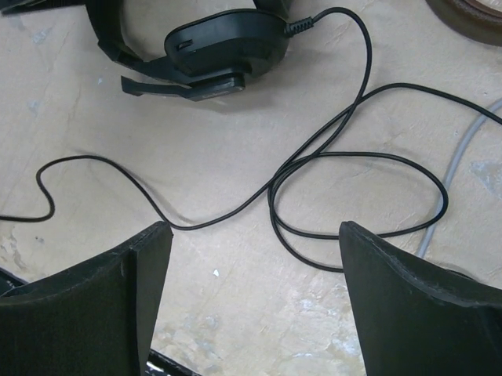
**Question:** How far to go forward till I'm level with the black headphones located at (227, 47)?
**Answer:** Close to 5.2 in.

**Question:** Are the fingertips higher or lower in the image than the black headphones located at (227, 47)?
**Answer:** The fingertips are lower in the image.

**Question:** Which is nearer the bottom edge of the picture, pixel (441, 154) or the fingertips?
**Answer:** The fingertips are closer to the bottom edge than pixel (441, 154).

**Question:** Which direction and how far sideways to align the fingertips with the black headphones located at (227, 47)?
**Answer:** About 0.7 in left, I think.

